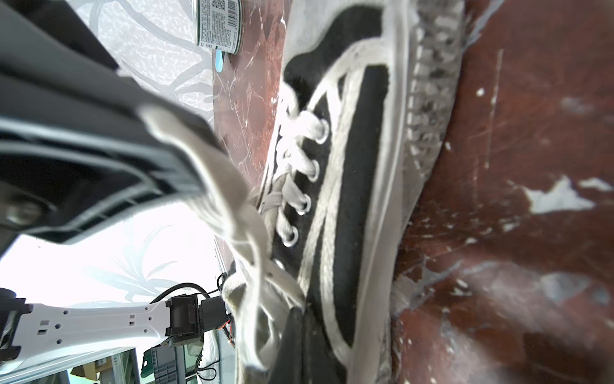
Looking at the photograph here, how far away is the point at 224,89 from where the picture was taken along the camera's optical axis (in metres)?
0.469

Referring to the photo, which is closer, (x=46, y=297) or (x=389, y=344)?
(x=389, y=344)

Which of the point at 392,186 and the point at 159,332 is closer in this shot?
the point at 392,186

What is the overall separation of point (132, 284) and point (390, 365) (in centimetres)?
85.5

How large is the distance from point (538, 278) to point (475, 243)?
0.056ft

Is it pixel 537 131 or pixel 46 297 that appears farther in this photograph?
pixel 46 297

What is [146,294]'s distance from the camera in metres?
0.724

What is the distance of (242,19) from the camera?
32.4 cm

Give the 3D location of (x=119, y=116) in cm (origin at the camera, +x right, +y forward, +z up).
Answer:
(-3.4, 4.1, 1.4)

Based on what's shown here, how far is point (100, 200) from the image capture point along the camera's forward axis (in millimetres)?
63

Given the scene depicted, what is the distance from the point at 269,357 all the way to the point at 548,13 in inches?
5.33

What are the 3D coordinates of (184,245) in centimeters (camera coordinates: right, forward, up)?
(-39.5, 74.5, -16.6)

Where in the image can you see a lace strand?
(245, 253)

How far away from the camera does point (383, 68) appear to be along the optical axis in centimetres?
6.7

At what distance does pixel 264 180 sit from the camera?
0.405ft

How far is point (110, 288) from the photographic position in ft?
2.213

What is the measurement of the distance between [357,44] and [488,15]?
0.045 metres

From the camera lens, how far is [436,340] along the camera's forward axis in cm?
9.2
